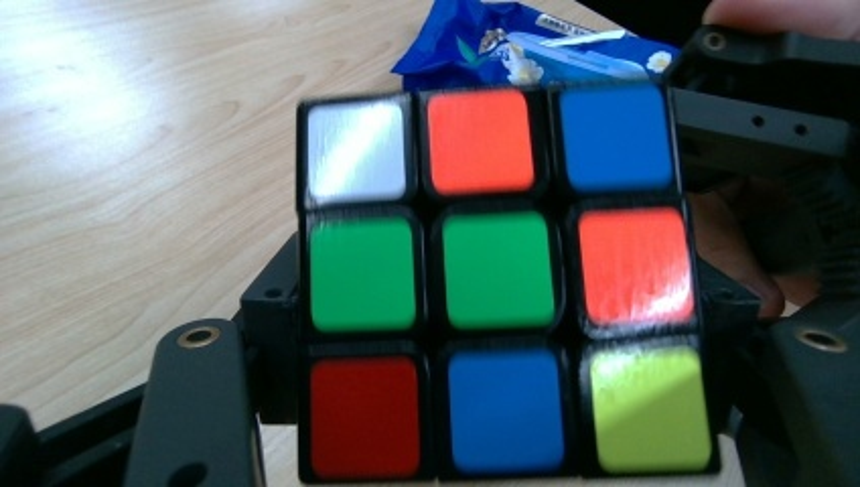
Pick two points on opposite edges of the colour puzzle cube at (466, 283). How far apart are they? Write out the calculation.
Actual span ≈ 5.9 cm
Opposite edges: (300, 288), (694, 277)
Span in pixels = √((694 − 300)² + (288 − 277)²) = 394 px
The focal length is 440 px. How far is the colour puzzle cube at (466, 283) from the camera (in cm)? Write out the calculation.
Depth = focal length × actual span ÷ span in pixels = 440 × 5.9 ÷ 394 = 6.6 cm
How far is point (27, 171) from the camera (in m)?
0.206
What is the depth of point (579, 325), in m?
0.065
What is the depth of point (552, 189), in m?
0.068
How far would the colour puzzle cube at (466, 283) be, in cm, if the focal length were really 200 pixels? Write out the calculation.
Depth = focal length × actual span ÷ span in pixels = 200 × 5.9 ÷ 394 = 3.0 cm
